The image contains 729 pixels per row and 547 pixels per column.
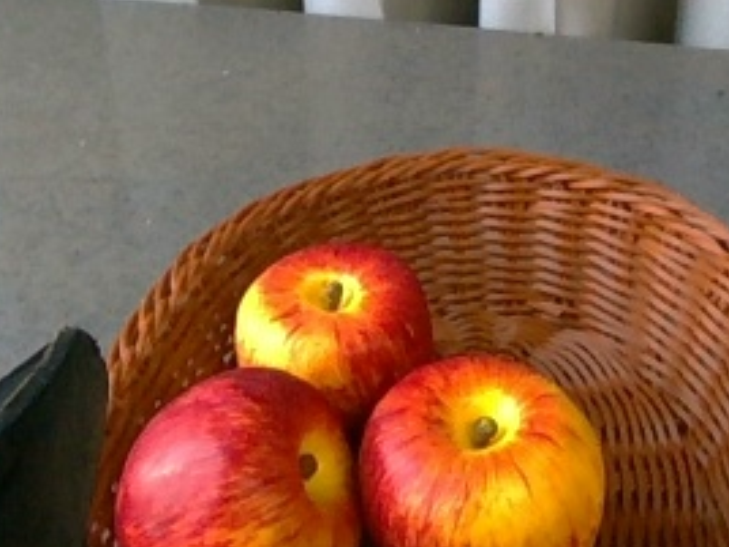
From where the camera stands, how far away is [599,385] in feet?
1.38

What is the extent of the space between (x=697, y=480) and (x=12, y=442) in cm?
33.0

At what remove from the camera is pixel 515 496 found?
30.7 cm

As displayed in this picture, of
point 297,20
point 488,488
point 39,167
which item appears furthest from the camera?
point 297,20

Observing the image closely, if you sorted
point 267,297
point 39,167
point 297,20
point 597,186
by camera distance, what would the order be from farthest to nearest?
point 297,20 → point 39,167 → point 597,186 → point 267,297

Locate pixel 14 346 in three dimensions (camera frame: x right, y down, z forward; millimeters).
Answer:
(-148, 30, 479)

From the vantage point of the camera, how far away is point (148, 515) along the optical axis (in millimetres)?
310

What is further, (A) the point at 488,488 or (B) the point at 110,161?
(B) the point at 110,161

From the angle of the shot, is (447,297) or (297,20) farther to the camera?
(297,20)

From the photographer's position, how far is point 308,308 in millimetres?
362

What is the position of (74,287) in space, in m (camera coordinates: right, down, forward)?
(-0.131, 0.005, 0.508)

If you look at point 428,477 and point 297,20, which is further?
point 297,20

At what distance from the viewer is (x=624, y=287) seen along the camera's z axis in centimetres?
43.2

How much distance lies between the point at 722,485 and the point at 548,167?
0.469 ft

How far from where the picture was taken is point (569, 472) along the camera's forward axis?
0.31 m

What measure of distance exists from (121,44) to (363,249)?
37.1 centimetres

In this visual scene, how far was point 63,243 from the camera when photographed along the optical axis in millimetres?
534

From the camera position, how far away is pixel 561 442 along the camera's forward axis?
31.8cm

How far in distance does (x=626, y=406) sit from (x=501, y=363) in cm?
8.7

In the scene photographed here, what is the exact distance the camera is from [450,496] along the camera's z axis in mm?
310

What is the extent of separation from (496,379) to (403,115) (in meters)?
0.30

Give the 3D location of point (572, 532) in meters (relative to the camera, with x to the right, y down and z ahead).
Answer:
(0.059, 0.072, 0.312)
